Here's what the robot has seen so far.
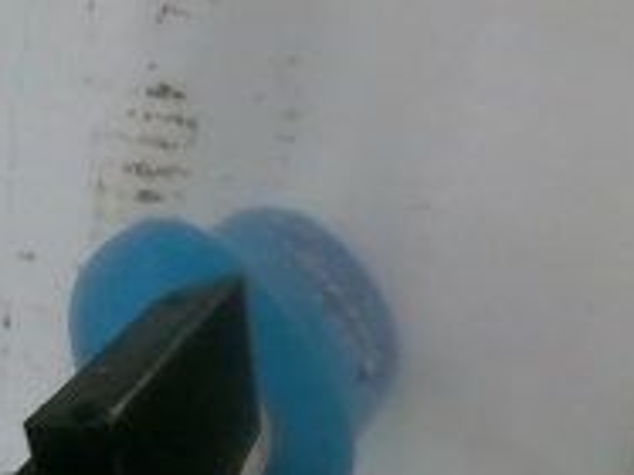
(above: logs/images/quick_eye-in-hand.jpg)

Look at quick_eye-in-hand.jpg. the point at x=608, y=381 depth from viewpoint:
31 cm
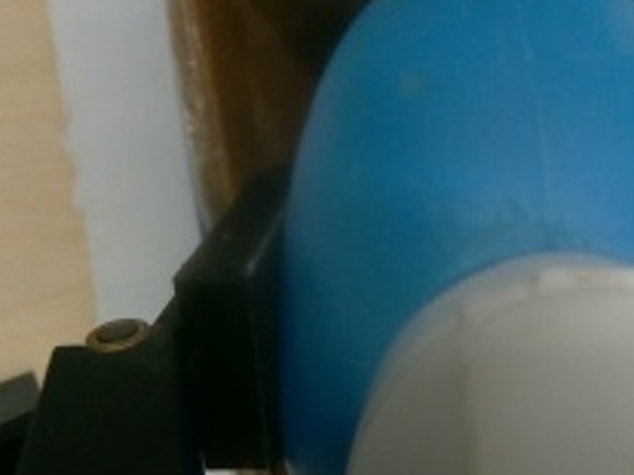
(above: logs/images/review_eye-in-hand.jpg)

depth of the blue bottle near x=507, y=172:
7 cm
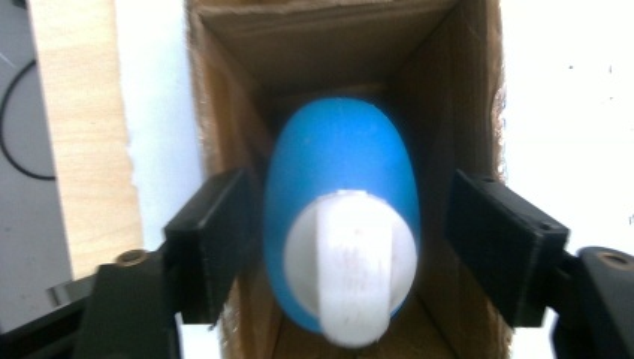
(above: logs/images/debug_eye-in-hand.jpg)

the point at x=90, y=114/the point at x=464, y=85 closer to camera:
the point at x=464, y=85
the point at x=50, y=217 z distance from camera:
100 cm
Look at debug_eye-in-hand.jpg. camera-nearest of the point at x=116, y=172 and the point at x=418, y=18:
the point at x=418, y=18
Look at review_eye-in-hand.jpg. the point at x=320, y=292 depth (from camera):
8 cm
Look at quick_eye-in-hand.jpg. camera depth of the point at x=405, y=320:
32 cm
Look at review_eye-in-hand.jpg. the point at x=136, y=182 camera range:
32 cm
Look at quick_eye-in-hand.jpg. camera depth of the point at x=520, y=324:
32 cm
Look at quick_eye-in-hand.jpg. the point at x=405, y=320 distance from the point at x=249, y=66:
13 cm
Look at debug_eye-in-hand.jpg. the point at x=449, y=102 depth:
13 cm
